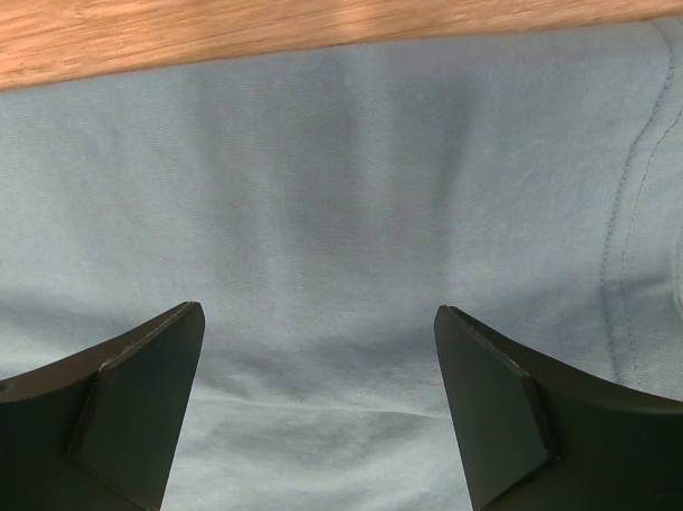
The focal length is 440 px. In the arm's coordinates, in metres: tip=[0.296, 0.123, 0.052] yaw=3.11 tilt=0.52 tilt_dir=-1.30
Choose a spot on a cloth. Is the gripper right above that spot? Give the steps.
Cloth: at (324, 195)
Going straight down, the gripper lands at: (333, 270)
Offset right in the picture ≈ -0.004 m
Offset up in the picture ≈ 0.032 m
Picture right, in the arm's axes = (cos(yaw), sin(yaw)) = (cos(3.11), sin(3.11)) = (-1.000, 0.032)
Picture up, in the arm's axes = (-sin(yaw), cos(yaw)) = (-0.032, -1.000)
Move = offset right · picture right + offset up · picture up = -0.004 · (-1.000, 0.032) + 0.032 · (-0.032, -1.000) = (0.003, -0.032) m
New position = tip + move = (0.296, 0.123) + (0.003, -0.032) = (0.299, 0.091) m
Length of the move = √(0.003² + (-0.032)²) = 0.032 m
Lined up (within 0.02 m)? 0.032 ≥ 0.02, so no
